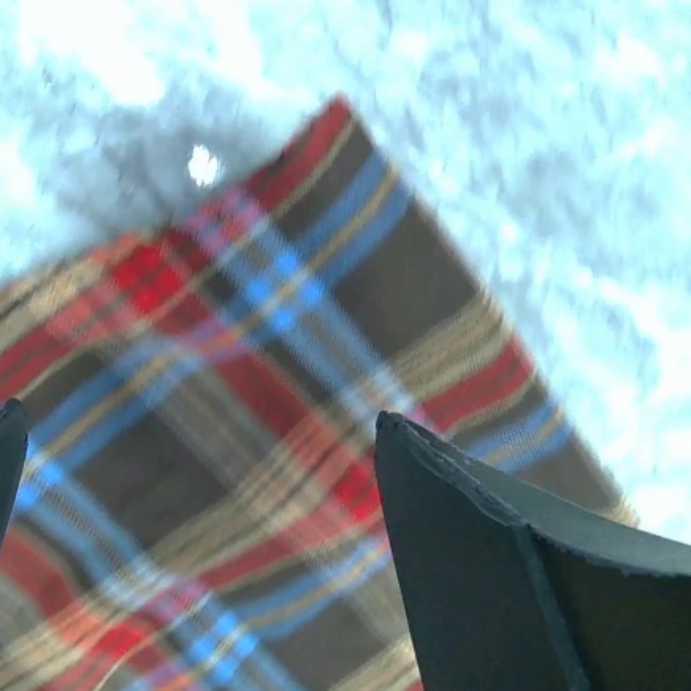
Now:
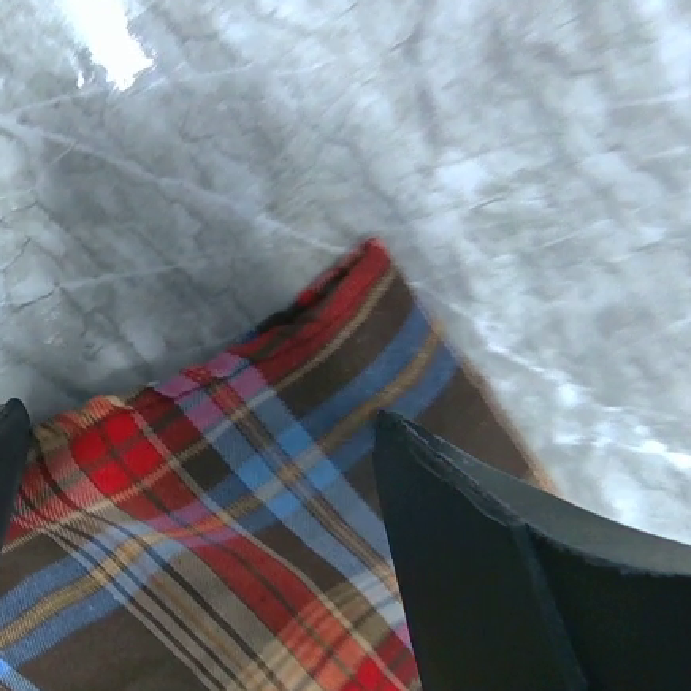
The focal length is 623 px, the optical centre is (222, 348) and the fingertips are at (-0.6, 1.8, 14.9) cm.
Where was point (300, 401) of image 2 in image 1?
[290, 227]
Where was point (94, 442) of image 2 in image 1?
[124, 273]
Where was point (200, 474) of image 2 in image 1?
[213, 295]
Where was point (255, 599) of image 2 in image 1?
[263, 407]
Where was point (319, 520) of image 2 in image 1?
[312, 336]
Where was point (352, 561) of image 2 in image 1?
[341, 373]
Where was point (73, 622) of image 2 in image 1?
[113, 428]
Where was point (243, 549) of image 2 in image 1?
[251, 362]
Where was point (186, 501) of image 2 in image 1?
[202, 319]
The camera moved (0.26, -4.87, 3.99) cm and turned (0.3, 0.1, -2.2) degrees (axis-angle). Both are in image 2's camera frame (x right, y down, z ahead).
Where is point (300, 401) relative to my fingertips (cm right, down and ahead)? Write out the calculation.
In image 1: (290, 227)
Lens distortion: small
Without the rotation = (290, 227) rotated by (-0.3, -0.1, 2.2) degrees = (293, 233)
Disparity in y = 233 − 401 = -168 px
Pixels from centre = 233 − 348 = -115 px
Depth = (focal length × move down − pixels from centre × move ahead) / disparity = (623 × (-4.87) − (-115) × 3.99) / (-168) = (-3034.01 − (-458.85)) / (-168) = -2575.16 / (-168) = 15.3 cm
Right of the camera = (x − centre x) × depth / focal length = (300 − 222) × 15.3 / 623 = 1.9 cm
Down from the camera = (y − centre y) × depth / focal length = (401 − 348) × 15.3 / 623 = 1.3 cm
Offset = (right, down, depth) − fingertips = (1.9, 1.3, 15.3) − (-0.6, 1.8, 14.9) = (2.5, -0.5, 0.4) cm
Would the fingertips close on that exact spot? maybe
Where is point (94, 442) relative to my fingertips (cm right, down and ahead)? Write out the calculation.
In image 1: (124, 273)
Lens distortion: small
Without the rotation = (124, 273) rotated by (-0.3, -0.1, 2.2) degrees = (126, 273)
Disparity in y = 273 − 442 = -169 px
Pixels from centre = 273 − 348 = -75 px
Depth = (focal length × move down − pixels from centre × move ahead) / disparity = (623 × (-4.87) − (-75) × 3.99) / (-169) = (-3034.01 − (-299.25)) / (-169) = -2734.76 / (-169) = 16.2 cm
Right of the camera = (x − centre x) × depth / focal length = (94 − 222) × 16.2 / 623 = -3.3 cm
Down from the camera = (y − centre y) × depth / focal length = (442 − 348) × 16.2 / 623 = 2.4 cm
Offset = (right, down, depth) − fingertips = (-3.3, 2.4, 16.2) − (-0.6, 1.8, 14.9) = (-2.7, 0.6, 1.3) cm
Would the fingertips close on that exact spot? maybe
